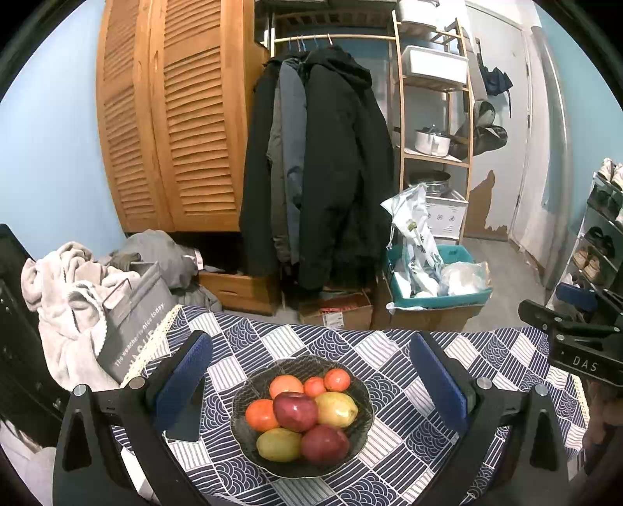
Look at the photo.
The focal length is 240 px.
Depth order question: does the spot at pixel (285, 213) come after the spot at pixel (187, 261) going away from the camera? Write 1 for yes and 0 for no. 0
What is the depth value of the spot at pixel (435, 294)? In cm, please. Reply in plain English. The spot at pixel (435, 294) appears at a camera distance of 66.3 centimeters.
What is the range offset of the spot at pixel (209, 298) behind the spot at pixel (335, 389)? In cm, please. Reply in plain English. With the spot at pixel (335, 389) set to zero depth, the spot at pixel (209, 298) sits at 61.2 centimeters.
How far is the spot at pixel (139, 164) from me, looking through this camera? In cm, please. Reply in plain English. The range from the camera to the spot at pixel (139, 164) is 71.3 centimeters.
